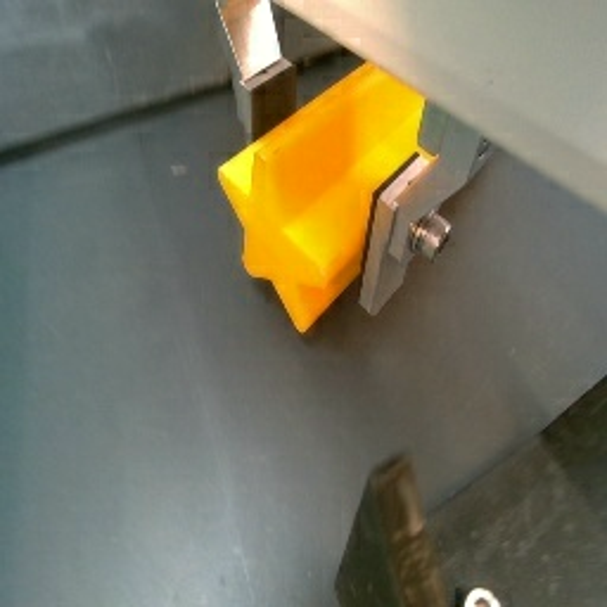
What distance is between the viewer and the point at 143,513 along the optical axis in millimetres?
120

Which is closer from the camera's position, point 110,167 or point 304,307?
point 304,307

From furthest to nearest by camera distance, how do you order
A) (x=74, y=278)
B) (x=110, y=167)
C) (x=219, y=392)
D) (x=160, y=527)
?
(x=110, y=167) > (x=74, y=278) > (x=219, y=392) > (x=160, y=527)

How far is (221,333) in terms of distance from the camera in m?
0.151

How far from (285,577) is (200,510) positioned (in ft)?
0.103

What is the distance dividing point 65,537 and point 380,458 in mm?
104

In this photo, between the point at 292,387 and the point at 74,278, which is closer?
the point at 292,387

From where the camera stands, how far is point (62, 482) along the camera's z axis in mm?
125

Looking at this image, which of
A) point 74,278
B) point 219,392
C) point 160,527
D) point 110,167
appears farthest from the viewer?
point 110,167

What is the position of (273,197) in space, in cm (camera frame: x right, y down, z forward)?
(-0.7, -2.5, 11.6)

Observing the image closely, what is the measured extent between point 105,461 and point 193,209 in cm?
9.6

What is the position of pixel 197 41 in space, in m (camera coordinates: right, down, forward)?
(-0.058, -0.118, 0.218)

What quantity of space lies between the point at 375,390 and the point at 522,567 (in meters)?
0.058

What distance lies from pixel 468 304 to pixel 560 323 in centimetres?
3.7

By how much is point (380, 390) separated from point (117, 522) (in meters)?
0.096

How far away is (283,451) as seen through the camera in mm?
129

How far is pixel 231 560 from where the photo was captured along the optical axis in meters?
0.113

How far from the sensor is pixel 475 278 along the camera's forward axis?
16.2 cm

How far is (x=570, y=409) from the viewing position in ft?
0.383

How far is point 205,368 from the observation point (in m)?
0.144

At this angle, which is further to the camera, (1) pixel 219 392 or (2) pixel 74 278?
(2) pixel 74 278

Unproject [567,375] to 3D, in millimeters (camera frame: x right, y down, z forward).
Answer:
(103, 20, 140)

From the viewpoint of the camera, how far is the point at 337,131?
4.99 inches
